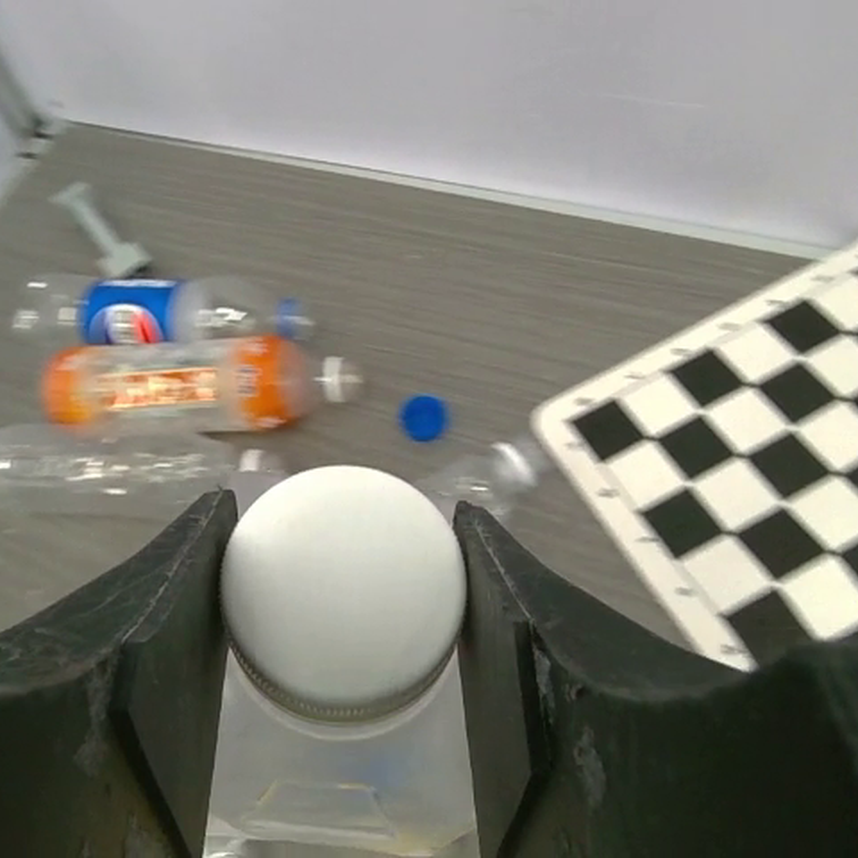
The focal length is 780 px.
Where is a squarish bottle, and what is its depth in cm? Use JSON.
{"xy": [90, 311], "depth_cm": 56.6}
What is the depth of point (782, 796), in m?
0.039
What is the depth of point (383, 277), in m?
0.595
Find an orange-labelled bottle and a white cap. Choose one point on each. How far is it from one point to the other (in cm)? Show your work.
Orange-labelled bottle: pixel (211, 385), depth ≈ 50.3 cm
White cap: pixel (342, 576), depth ≈ 12.1 cm
Gap in the image plane ≈ 10.7 cm
Depth gap = 50.3 - 12.1 = 38.2 cm
Distance = sqrt(gap in the image plane^2 + depth gap^2) = sqrt(10.7^2 + 38.2^2) = 39.7 cm
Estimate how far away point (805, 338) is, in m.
0.496
